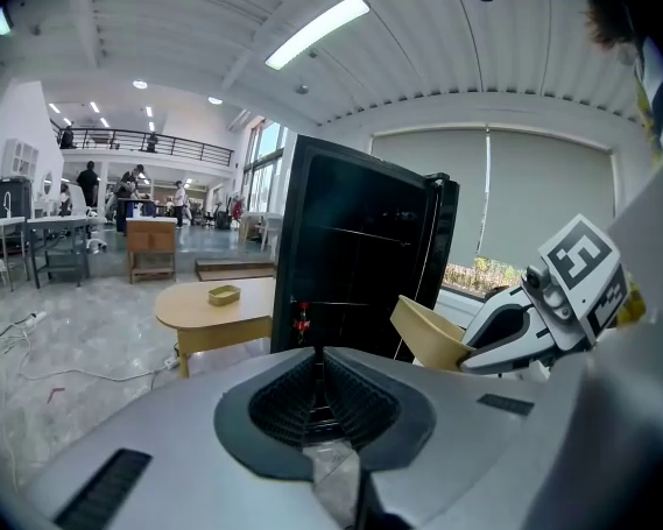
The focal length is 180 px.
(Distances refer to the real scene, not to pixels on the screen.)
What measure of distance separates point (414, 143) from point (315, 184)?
2.505 m

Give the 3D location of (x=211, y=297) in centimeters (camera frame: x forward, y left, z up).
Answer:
(70.8, 55.3, -15.4)

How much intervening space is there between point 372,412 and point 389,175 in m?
0.406

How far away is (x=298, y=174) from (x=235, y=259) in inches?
98.42

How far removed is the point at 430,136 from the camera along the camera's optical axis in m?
1.863

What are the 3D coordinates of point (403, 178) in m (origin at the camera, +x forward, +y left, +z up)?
(0.368, -0.167, 0.197)

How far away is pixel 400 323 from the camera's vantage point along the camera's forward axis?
0.255 m

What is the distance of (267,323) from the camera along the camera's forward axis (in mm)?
734

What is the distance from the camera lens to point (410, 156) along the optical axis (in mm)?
2075

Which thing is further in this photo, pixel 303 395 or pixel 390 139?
pixel 390 139

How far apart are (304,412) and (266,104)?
11.097ft

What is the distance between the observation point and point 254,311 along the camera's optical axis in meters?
0.737

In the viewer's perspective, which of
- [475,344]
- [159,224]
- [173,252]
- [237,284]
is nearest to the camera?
[475,344]

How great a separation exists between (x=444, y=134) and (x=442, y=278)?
2.475 metres

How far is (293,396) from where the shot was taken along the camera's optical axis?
0.263 feet

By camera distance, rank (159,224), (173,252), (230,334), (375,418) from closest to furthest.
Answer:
(375,418), (230,334), (159,224), (173,252)

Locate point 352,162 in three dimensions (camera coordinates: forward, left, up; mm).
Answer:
(323, -44, 206)

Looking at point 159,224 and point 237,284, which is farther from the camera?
point 159,224

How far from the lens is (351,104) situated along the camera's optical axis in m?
2.069

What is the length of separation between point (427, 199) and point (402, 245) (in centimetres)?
13.6

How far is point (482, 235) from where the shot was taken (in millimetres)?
1659

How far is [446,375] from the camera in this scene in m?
0.064

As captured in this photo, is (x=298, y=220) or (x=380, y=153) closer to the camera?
(x=298, y=220)
